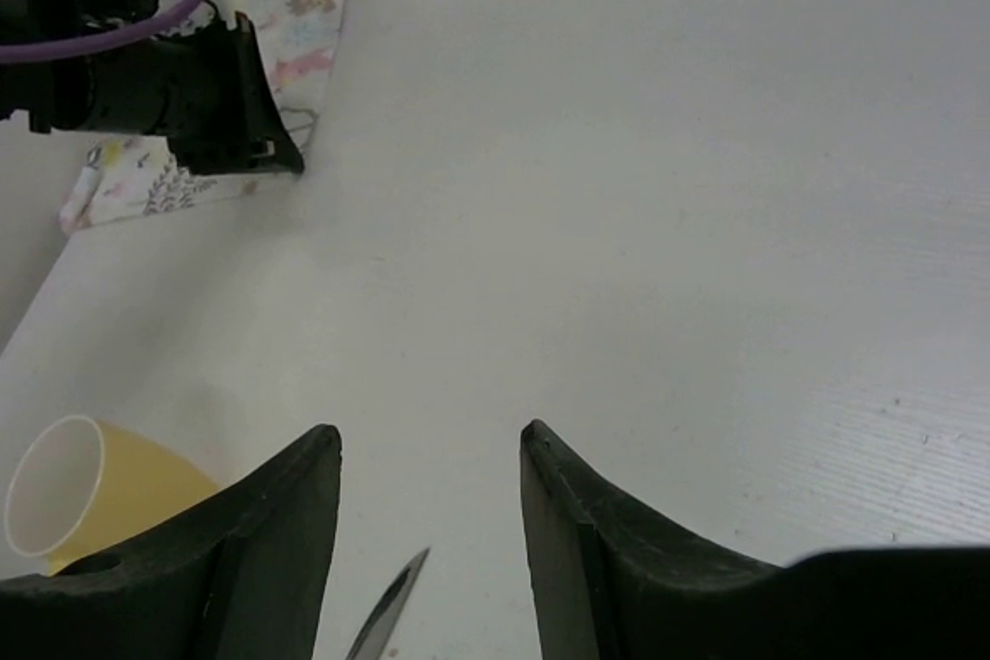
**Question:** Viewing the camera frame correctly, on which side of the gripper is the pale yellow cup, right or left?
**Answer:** Left

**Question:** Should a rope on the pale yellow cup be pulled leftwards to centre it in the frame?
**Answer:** No

